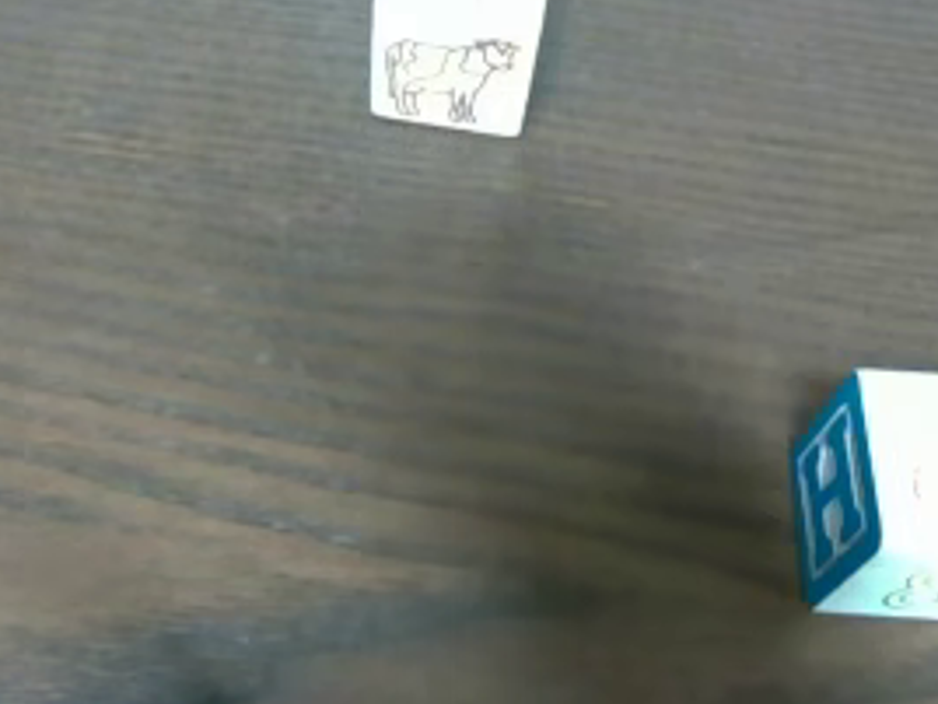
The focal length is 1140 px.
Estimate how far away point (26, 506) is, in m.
0.193
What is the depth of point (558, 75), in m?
0.235
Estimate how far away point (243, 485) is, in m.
0.196
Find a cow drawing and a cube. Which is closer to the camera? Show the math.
Cow drawing: pixel (425, 68), depth ≈ 21.4 cm
Cube: pixel (932, 464), depth ≈ 16.5 cm
Compare the depths: 16.5 < 21.4
Closer: cube
